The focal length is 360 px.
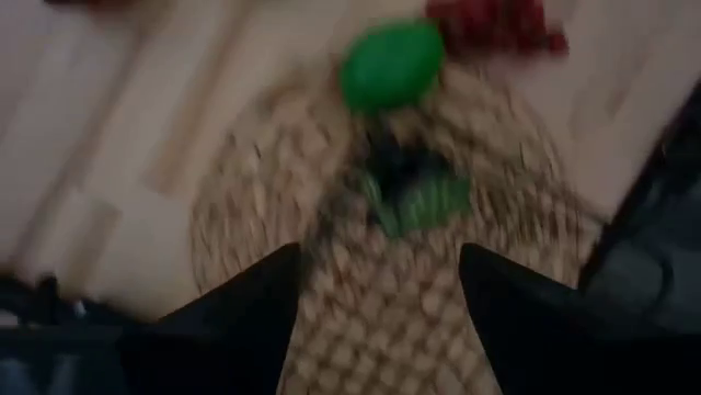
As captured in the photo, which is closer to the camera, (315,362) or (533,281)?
(533,281)

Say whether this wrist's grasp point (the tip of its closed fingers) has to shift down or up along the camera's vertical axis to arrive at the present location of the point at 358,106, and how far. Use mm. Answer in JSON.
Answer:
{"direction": "up", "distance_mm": 91}

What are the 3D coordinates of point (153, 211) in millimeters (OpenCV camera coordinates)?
(-184, 10, 325)

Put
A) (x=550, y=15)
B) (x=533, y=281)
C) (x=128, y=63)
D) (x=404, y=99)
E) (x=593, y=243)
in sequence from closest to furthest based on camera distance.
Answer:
(x=533, y=281)
(x=404, y=99)
(x=128, y=63)
(x=550, y=15)
(x=593, y=243)

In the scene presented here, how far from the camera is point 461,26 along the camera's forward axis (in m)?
0.268

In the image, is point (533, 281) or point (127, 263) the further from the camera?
point (127, 263)

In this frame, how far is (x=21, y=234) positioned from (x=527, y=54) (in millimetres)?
497

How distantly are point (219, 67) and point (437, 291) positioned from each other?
0.290 meters

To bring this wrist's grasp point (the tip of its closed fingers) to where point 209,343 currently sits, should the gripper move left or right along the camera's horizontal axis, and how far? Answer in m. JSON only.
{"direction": "left", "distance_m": 0.032}

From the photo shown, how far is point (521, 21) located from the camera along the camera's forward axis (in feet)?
0.965

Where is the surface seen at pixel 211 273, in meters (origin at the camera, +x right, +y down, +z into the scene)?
(-0.130, 0.067, 0.327)

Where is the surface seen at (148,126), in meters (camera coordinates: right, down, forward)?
(-0.183, -0.066, 0.315)

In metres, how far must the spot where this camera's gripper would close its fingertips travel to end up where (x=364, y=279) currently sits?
0.235

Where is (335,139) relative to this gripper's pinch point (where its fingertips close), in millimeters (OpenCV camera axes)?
(-26, -73, 209)

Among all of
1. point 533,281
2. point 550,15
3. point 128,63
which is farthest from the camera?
point 550,15

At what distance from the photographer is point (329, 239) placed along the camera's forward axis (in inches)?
13.04

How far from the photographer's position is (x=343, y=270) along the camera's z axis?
336mm

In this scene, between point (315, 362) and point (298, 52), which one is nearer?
point (298, 52)

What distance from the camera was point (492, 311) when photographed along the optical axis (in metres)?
0.088

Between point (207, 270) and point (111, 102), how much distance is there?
0.562 ft

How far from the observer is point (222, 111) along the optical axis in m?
0.319

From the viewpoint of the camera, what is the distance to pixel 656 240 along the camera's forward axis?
36.8cm

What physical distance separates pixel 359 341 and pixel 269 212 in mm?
153

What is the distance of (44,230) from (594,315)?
16.29 inches

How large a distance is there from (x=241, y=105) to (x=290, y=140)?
0.184ft

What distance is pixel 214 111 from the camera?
0.318 m

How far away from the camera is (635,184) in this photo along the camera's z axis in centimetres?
36.5
